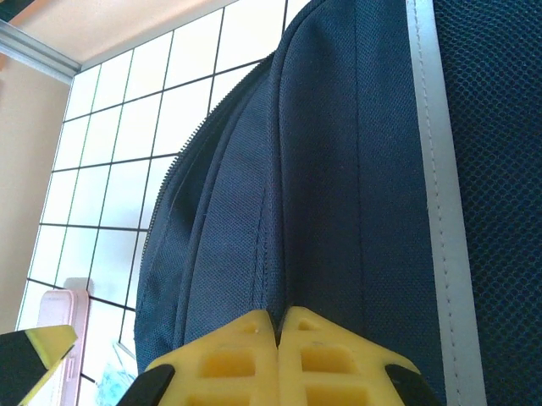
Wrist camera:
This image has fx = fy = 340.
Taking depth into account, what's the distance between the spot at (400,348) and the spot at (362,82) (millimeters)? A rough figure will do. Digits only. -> 96
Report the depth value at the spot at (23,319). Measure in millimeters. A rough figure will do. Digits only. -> 575
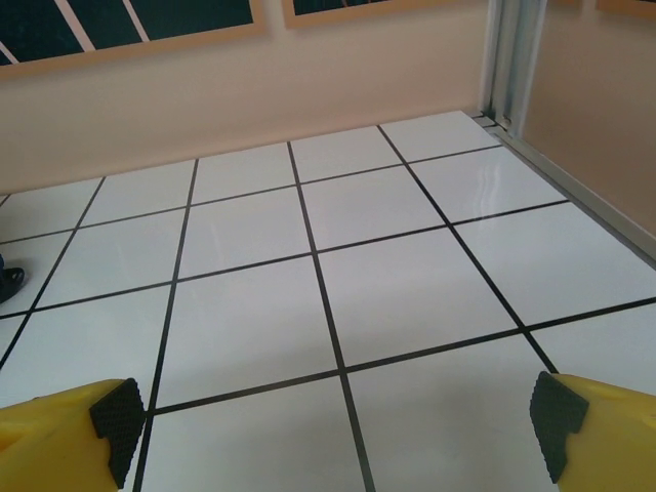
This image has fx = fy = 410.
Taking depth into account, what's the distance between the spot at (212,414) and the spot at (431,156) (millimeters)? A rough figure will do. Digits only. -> 290
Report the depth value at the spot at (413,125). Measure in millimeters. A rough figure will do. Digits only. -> 435
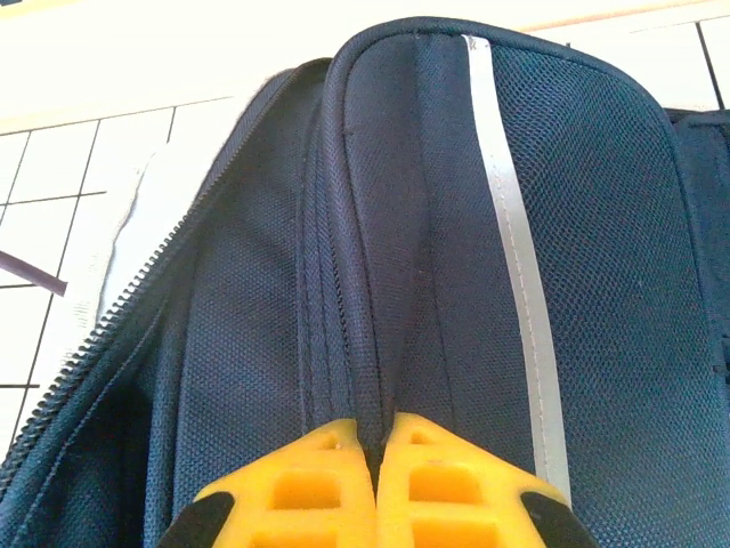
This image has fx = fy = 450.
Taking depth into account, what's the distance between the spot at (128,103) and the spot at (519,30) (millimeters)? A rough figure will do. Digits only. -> 424
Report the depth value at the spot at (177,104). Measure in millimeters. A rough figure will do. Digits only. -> 491
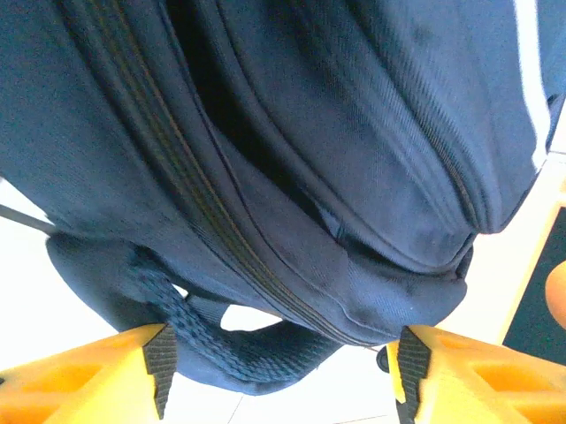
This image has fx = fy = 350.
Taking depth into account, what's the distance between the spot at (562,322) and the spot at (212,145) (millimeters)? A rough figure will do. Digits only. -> 791
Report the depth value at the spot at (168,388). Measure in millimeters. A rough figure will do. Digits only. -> 91
